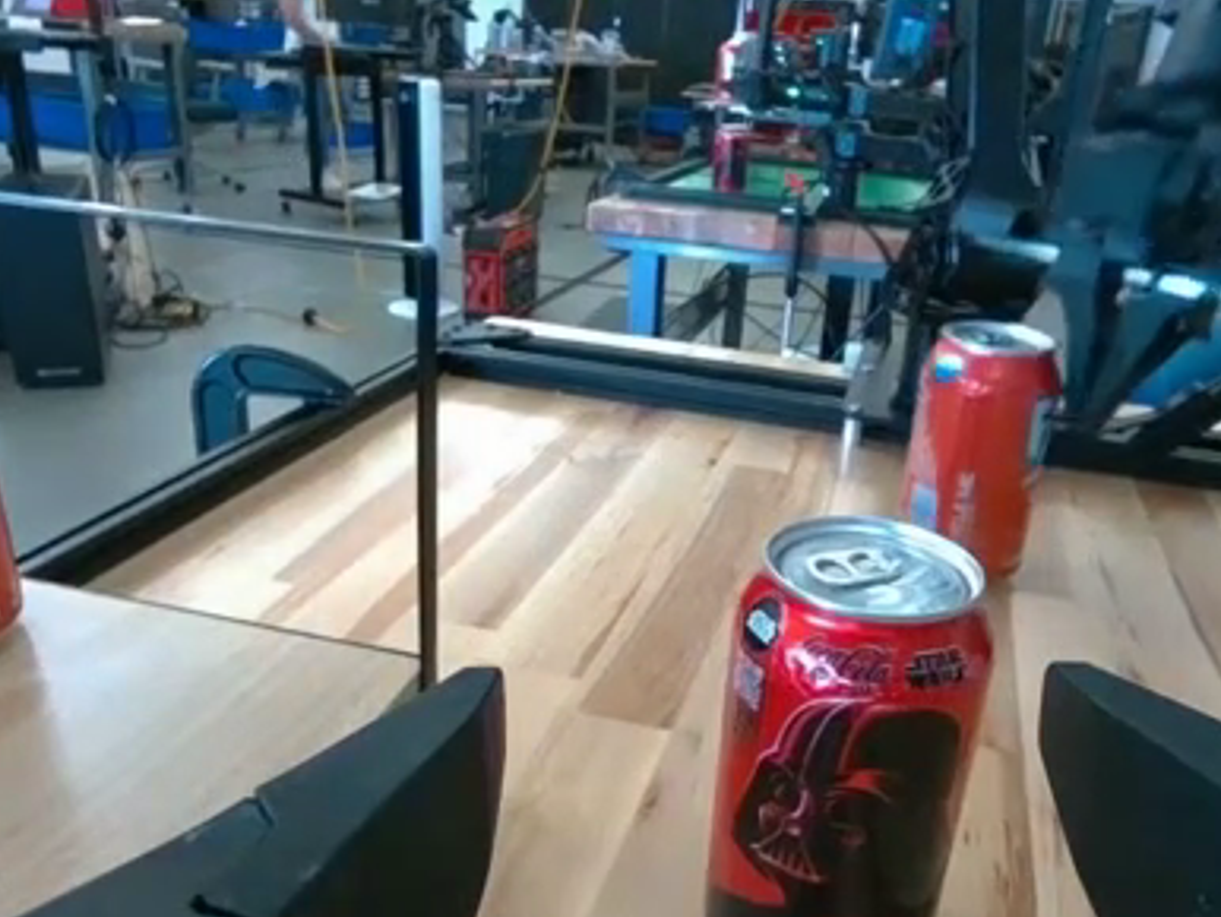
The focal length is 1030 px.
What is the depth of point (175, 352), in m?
3.52
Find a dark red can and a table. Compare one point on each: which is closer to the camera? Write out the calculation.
Dark red can: at (849, 763), depth ≈ 23.8 cm
Table: at (1206, 750), depth ≈ 8.2 cm
Comparison: 8.2 < 23.8
Closer: table
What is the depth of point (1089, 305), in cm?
47.0
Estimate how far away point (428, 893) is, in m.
0.08
